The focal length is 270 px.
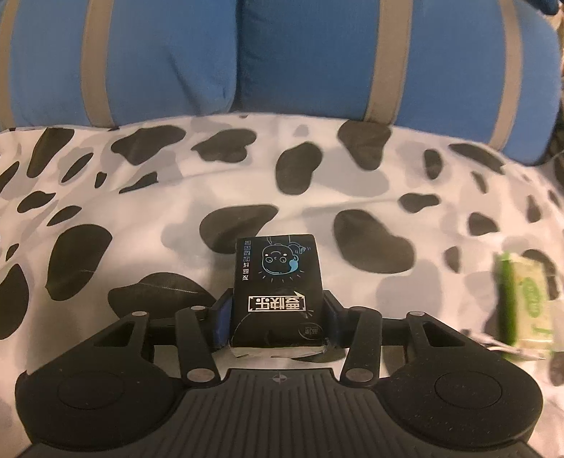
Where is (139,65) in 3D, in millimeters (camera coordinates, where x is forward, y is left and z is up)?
(252, 175, 204)

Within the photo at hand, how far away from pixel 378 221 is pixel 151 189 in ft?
0.658

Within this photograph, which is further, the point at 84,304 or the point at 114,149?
the point at 114,149

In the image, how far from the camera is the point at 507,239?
22.2 cm

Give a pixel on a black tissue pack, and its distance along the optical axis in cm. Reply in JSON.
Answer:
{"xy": [280, 293], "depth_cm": 12.8}

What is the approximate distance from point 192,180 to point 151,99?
0.545 feet

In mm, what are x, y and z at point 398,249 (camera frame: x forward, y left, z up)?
(209, -97, -17)

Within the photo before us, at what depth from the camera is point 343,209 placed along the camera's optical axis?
0.234 metres

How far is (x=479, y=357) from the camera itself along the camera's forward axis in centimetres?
5.3

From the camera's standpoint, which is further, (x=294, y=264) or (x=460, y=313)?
(x=460, y=313)

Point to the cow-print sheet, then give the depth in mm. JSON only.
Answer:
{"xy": [137, 210], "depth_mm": 195}

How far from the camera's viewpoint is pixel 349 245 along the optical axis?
0.210m

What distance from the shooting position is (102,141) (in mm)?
297

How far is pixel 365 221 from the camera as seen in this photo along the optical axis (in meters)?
0.226

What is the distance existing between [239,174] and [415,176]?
193 millimetres

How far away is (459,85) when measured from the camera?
0.882 feet

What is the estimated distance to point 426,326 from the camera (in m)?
0.077

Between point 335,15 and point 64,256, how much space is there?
37.2 centimetres
